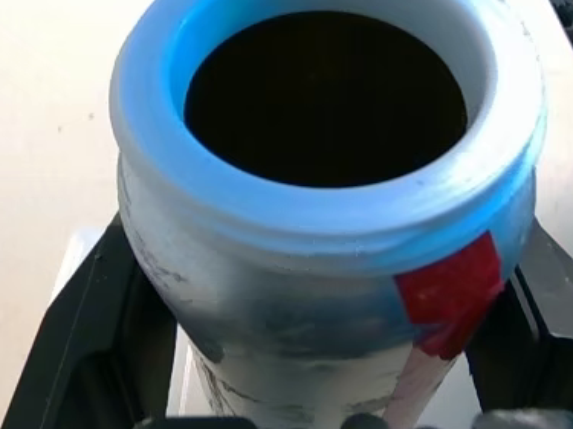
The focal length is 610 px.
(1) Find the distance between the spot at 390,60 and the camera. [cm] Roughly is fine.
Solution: Roughly 9 centimetres.
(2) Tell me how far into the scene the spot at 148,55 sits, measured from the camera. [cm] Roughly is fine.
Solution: Roughly 7 centimetres.
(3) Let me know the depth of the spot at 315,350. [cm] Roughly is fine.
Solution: Roughly 7 centimetres.
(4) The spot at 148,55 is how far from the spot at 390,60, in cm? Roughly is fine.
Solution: Roughly 4 centimetres.
